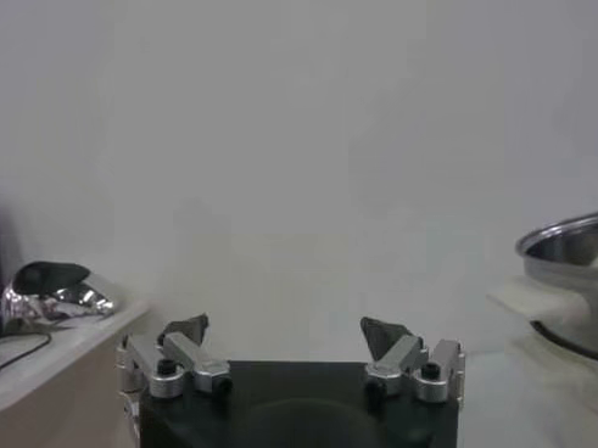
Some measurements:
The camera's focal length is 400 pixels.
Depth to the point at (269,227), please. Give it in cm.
71.5
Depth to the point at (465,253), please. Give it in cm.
69.0
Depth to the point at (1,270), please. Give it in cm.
75.3
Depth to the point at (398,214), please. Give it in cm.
69.6
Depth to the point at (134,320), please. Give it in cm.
74.9
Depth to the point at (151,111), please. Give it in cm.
72.6
